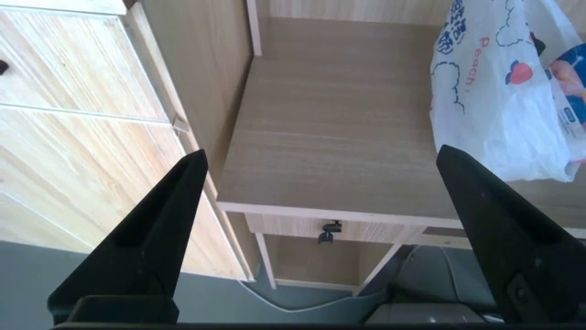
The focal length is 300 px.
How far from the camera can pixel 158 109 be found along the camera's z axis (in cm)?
32.7

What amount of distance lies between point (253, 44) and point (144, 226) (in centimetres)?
56.8

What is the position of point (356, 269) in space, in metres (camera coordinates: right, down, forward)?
(0.215, 0.307, 0.932)

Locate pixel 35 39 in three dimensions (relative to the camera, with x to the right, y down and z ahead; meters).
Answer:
(-0.224, -0.117, 0.272)

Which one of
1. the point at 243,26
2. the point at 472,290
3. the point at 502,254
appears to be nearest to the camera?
the point at 502,254

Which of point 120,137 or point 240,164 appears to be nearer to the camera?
point 120,137

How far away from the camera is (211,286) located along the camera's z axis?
101.2 cm

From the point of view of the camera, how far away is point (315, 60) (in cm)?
58.0

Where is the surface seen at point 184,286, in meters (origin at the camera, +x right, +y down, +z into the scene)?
(-0.344, 0.390, 1.022)

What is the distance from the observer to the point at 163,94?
0.320 m

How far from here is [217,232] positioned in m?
0.616

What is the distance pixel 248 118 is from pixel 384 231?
0.933 feet

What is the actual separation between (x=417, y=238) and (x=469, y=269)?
70.0 cm

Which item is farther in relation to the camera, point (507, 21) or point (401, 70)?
point (401, 70)

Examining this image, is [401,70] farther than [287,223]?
Yes

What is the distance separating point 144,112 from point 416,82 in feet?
1.494

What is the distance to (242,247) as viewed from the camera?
0.727 m

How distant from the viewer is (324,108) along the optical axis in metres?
0.506

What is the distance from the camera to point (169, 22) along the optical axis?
295mm

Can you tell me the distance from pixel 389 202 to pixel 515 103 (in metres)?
0.185

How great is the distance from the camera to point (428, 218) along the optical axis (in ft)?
1.302

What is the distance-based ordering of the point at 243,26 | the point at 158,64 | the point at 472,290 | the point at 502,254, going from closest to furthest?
the point at 502,254 < the point at 158,64 < the point at 243,26 < the point at 472,290

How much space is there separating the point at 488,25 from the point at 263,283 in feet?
2.987
